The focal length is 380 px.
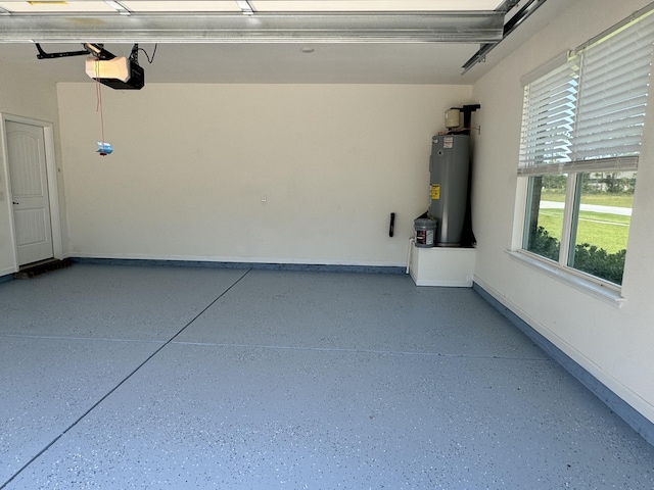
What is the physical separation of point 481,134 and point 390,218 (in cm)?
164

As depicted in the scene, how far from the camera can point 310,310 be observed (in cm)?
395

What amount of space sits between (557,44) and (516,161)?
104 cm

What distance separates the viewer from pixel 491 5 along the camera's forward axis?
246 centimetres

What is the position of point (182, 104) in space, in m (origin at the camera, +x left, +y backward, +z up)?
(2.11, -5.53, 2.05)

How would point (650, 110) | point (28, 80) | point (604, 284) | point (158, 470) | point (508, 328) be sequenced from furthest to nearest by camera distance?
1. point (28, 80)
2. point (508, 328)
3. point (604, 284)
4. point (650, 110)
5. point (158, 470)

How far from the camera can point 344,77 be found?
16.3ft

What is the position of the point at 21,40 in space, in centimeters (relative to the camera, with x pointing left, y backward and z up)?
(225, -279, 151)

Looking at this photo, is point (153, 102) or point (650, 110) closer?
point (650, 110)

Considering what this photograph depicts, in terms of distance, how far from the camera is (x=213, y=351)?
116 inches

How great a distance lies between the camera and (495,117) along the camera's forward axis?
431 centimetres

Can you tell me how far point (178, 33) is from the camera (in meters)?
2.71

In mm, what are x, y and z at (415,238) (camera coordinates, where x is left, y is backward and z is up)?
(-1165, -4984, 88)

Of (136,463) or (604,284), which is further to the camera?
(604,284)

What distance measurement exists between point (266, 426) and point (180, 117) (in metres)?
4.88

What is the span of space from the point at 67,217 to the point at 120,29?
4265 millimetres

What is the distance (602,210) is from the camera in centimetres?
258

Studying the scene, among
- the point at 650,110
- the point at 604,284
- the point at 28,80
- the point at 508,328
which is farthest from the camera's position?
the point at 28,80

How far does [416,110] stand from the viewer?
533 centimetres

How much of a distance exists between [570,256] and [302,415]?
2.34 m

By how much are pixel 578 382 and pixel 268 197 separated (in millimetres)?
4361

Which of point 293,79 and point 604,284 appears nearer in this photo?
point 604,284

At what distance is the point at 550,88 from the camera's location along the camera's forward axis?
3.15 meters
